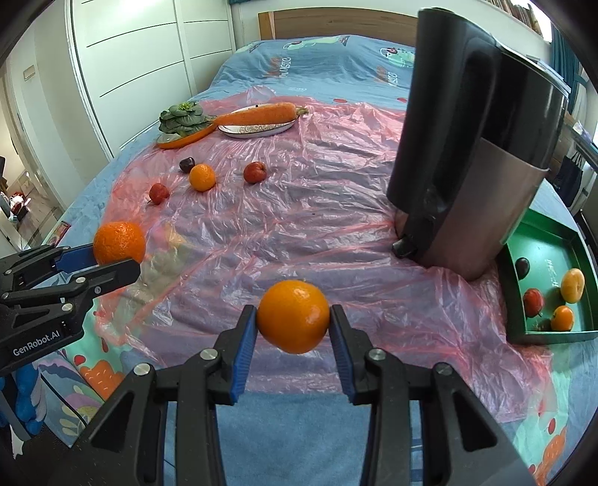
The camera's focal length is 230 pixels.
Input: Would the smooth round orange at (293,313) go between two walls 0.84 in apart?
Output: no
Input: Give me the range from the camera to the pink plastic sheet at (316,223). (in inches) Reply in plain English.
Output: Seen from the camera, the pink plastic sheet lies at a depth of 10.4 in.
